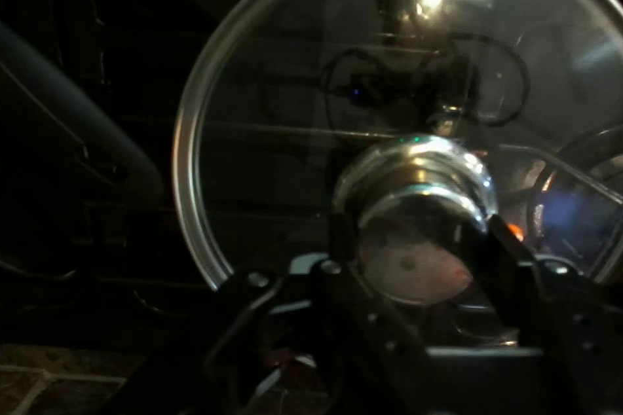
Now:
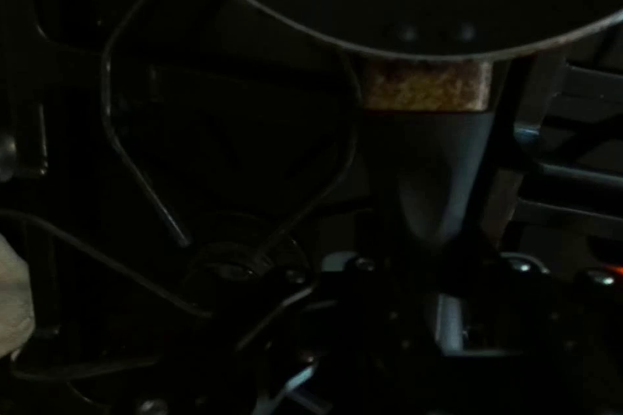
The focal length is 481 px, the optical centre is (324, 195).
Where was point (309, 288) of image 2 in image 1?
on the gripper
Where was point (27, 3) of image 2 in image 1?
out of view
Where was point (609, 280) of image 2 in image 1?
on the gripper
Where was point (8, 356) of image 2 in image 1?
out of view
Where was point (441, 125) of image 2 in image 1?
out of view
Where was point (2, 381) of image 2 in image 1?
out of view
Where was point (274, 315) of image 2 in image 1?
on the gripper
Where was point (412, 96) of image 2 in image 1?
out of view
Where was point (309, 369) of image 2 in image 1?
on the gripper
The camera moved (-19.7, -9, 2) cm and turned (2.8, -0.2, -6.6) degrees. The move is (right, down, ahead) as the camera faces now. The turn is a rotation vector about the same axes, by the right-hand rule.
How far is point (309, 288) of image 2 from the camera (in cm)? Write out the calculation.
Match in image 1: it moves with the camera, so can't triangulate
Estimated depth ~ 11.9 cm
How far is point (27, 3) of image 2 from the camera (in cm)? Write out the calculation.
Match in image 1: out of view, so can't triangulate
Estimated depth ~ 21.6 cm
